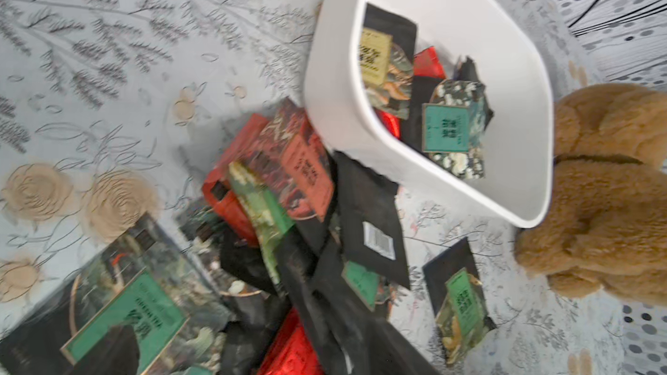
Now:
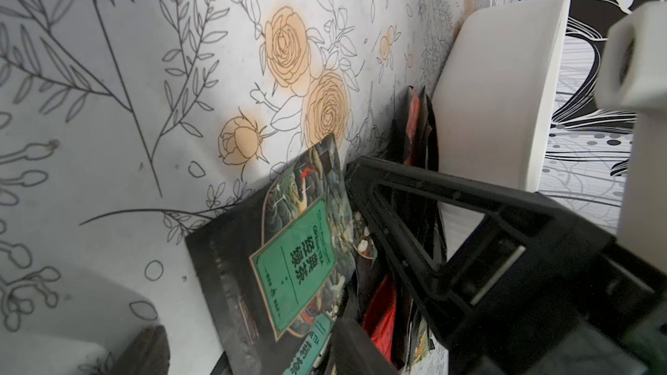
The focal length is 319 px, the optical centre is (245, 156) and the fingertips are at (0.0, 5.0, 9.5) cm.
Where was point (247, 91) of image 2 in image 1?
[4, 244]
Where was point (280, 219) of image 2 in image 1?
[93, 306]
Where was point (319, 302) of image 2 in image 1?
[169, 361]
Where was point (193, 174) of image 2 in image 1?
out of view
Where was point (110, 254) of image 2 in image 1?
out of view
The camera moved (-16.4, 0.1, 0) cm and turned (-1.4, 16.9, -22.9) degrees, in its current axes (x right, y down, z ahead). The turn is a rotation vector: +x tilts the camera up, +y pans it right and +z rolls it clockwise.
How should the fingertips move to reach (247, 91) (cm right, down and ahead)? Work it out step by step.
In image 1: (4, 244)
Lens distortion: small
With the camera's turn undone = (4, 244) rotated by (1.4, -16.9, 22.9) degrees = (-213, 106)
Shift in x = -213 − 247 = -460 px
Pixels from centre = -213 − 245 = -458 px
Depth = (focal length × move right − pixels from centre × move ahead) / shift = (319 × (-16.4) − (-458) × 0) / (-460) = (-5231.6 − 0) / (-460) = -5231.6 / (-460) = 11.4 cm
Right of the camera = (x − centre x) × depth / focal length = (247 − 245) × 11.4 / 319 = 0.1 cm
Down from the camera = (y − centre y) × depth / focal length = (91 − 156) × 11.4 / 319 = -2.3 cm
From the fingertips = (right, down, depth) − fingertips = (0.1, -2.3, 11.4) − (0.0, 5.0, 9.5) = (0.1, -7.3, 1.9) cm
Between the fingers? no
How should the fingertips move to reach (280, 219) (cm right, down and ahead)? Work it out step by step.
In image 1: (93, 306)
Lens distortion: small
With the camera's turn undone = (93, 306) rotated by (1.4, -16.9, 22.9) degrees = (-104, 224)
Shift in x = -104 − 280 = -384 px
Pixels from centre = -104 − 245 = -349 px
Depth = (focal length × move right − pixels from centre × move ahead) / shift = (319 × (-16.4) − (-349) × 0) / (-384) = (-5231.6 − 0) / (-384) = -5231.6 / (-384) = 13.6 cm
Right of the camera ≈ 1.5 cm
Down from the camera ≈ 2.5 cm
From the fingertips = (right, down, depth) − fingertips = (1.5, 2.5, 13.6) − (0.0, 5.0, 9.5) = (1.5, -2.5, 4.1) cm
Between the fingers? no
